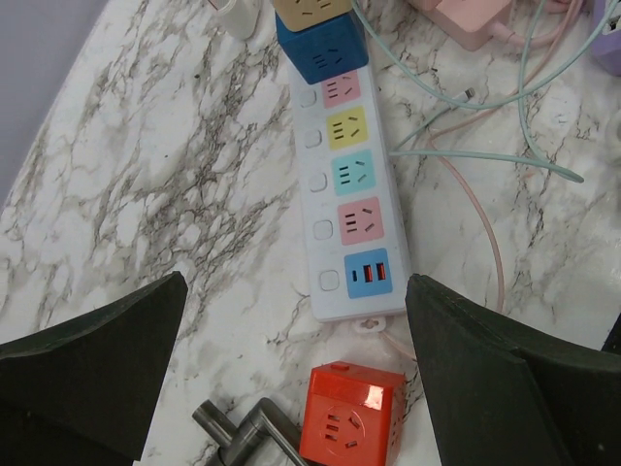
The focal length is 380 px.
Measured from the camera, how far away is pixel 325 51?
1.010 feet

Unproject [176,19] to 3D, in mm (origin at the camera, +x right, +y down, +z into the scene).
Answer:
(-178, -282, 488)

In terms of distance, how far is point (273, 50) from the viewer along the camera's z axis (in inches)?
16.30

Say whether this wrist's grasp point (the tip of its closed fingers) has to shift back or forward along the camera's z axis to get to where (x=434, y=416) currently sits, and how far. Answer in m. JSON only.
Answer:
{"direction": "back", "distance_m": 0.032}

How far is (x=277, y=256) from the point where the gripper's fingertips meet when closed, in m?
0.21

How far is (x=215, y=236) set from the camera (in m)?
0.40

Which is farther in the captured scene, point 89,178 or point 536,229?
point 89,178

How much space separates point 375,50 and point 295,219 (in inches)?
7.09

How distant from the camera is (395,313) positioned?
278mm

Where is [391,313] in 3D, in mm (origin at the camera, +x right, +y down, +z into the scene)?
(57, 55, 278)

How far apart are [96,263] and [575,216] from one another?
1.611 feet

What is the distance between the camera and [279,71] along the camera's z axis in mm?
405

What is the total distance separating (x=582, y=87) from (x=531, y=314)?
0.18m

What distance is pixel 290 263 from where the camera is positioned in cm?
35.5

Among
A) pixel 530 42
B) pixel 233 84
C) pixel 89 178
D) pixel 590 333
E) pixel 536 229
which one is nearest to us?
pixel 590 333

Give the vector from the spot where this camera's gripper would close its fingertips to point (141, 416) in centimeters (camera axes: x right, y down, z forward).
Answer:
(-4.5, 3.4, -3.8)

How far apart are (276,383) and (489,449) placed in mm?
276

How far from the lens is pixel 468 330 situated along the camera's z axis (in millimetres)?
92

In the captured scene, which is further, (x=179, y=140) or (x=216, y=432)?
(x=179, y=140)

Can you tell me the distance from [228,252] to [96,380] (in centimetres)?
29.9

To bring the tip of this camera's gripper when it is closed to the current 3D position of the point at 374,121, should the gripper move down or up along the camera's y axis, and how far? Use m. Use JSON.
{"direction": "up", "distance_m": 0.115}

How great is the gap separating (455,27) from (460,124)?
0.282 feet

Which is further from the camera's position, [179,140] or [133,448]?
[179,140]

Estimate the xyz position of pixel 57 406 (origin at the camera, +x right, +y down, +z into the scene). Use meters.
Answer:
(-0.051, 0.033, 0.075)

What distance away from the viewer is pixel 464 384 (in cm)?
9.5

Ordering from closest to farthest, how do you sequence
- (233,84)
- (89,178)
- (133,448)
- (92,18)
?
(133,448) < (233,84) < (89,178) < (92,18)

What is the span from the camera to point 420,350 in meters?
0.13
